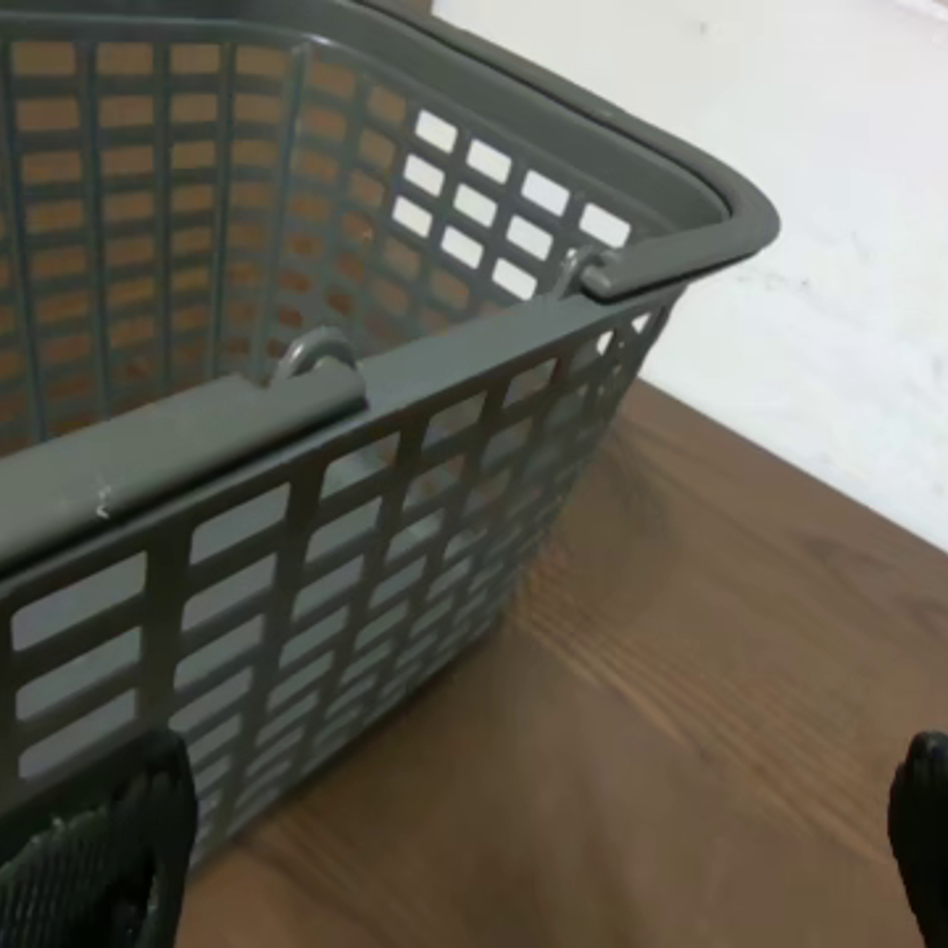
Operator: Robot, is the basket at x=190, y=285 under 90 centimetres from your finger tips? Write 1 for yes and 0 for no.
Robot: 1
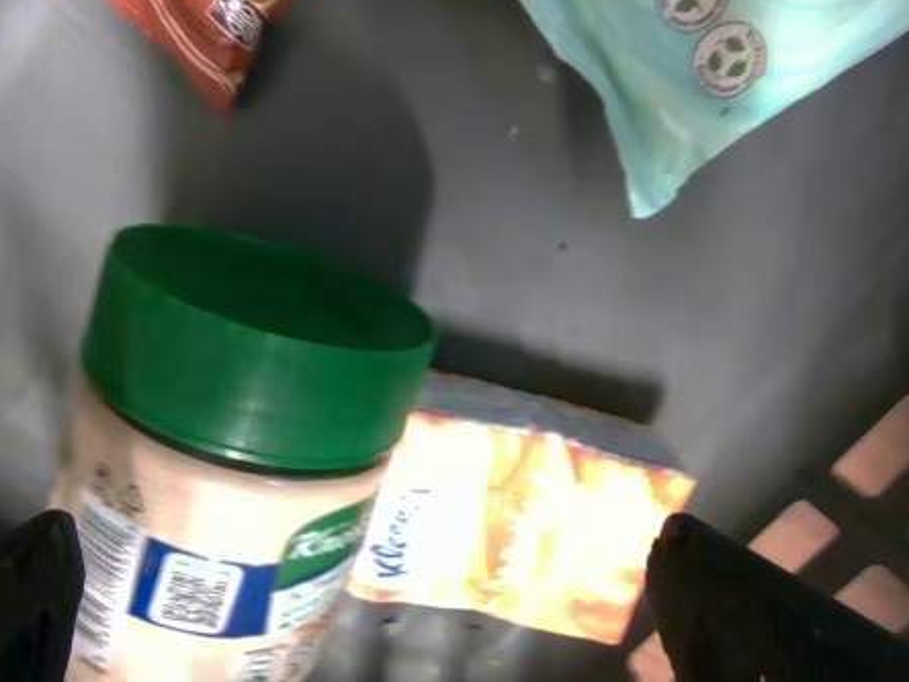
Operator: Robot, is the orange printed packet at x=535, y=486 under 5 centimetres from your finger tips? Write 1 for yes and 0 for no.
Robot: 0
